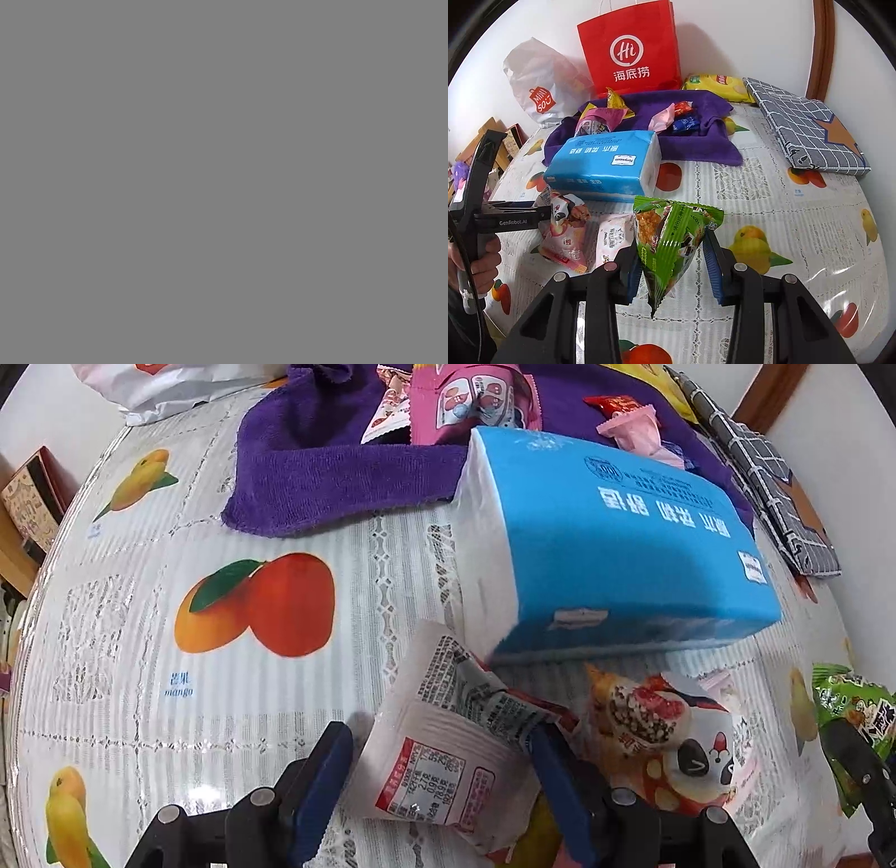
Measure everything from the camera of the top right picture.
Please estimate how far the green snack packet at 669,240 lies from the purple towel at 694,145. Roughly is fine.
Roughly 18 centimeters in a straight line.
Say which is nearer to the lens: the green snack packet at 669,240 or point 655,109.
That's the green snack packet at 669,240.
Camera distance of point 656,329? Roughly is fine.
12 centimeters or so.
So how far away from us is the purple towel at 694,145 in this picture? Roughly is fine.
Roughly 24 centimeters.
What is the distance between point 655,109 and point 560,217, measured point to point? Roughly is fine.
32 centimeters
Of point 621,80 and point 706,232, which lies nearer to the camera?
I'd say point 706,232.
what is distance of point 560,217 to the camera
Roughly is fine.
The depth is 15 centimeters.
